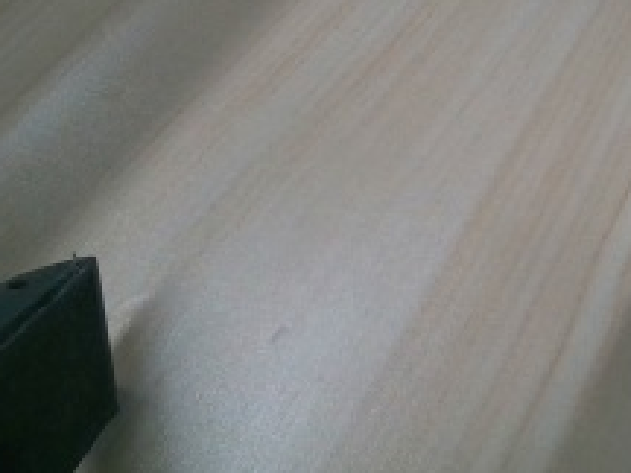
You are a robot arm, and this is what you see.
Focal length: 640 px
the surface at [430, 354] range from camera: 12.7 centimetres.
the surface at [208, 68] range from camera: 16.7 centimetres.
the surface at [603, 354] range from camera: 12.3 centimetres.
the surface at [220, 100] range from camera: 16.1 centimetres.
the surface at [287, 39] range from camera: 16.8 centimetres.
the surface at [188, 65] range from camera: 16.8 centimetres.
